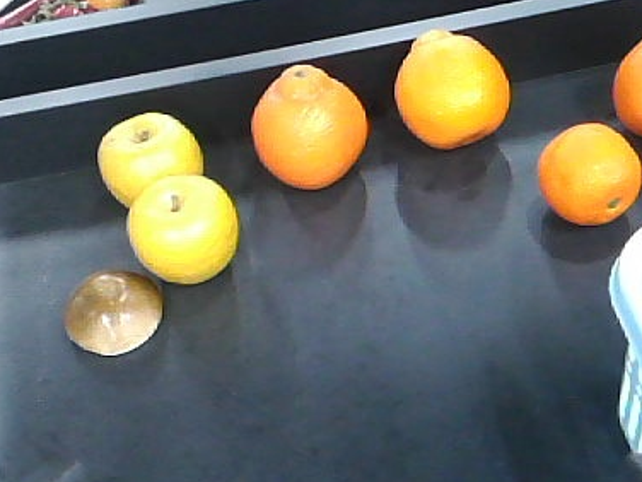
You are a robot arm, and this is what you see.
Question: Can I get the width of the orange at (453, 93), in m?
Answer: roughly 0.095 metres

